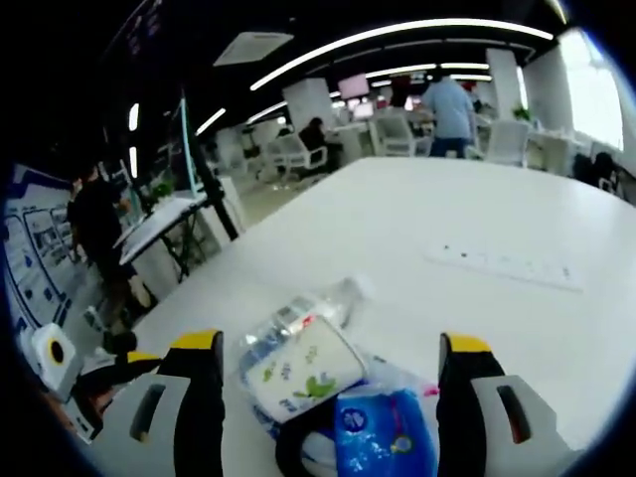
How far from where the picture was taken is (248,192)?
156.28 inches

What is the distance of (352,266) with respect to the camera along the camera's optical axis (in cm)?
32.8

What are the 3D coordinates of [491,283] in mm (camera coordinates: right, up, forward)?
(220, -56, 218)

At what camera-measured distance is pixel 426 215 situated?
396mm

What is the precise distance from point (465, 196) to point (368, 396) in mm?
478

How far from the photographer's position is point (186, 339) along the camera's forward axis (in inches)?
3.08

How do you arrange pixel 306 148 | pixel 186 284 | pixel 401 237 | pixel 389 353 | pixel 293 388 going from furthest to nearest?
pixel 306 148 > pixel 186 284 > pixel 401 237 > pixel 389 353 > pixel 293 388

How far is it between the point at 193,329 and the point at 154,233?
234 mm

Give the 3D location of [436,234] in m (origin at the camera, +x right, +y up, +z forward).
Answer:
(0.191, 0.015, 0.338)

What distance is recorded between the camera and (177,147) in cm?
40.9

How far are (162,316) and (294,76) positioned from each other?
5702 millimetres

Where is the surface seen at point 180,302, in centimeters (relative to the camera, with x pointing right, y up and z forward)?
(-31.4, -12.7, 35.4)

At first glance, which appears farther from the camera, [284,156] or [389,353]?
[284,156]

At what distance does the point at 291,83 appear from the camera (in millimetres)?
4092

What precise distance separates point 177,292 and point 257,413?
36.3 cm

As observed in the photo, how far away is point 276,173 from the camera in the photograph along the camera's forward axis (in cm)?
410.9

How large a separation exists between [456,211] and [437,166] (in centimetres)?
33.7

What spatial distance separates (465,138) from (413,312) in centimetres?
252.2

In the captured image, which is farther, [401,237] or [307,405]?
[401,237]

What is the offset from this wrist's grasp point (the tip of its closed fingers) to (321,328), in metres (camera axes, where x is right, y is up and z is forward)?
(-0.016, -0.009, 0.021)

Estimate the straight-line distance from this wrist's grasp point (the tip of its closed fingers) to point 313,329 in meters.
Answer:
0.03

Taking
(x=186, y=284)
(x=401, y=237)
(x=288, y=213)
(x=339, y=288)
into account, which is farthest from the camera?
(x=288, y=213)

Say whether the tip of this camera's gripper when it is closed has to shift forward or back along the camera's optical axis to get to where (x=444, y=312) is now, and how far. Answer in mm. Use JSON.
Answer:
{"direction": "forward", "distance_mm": 86}

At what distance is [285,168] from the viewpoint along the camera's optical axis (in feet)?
12.18

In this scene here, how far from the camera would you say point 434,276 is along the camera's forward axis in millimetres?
263

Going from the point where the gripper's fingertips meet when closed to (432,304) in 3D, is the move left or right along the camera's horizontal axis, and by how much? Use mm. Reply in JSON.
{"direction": "right", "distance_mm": 117}
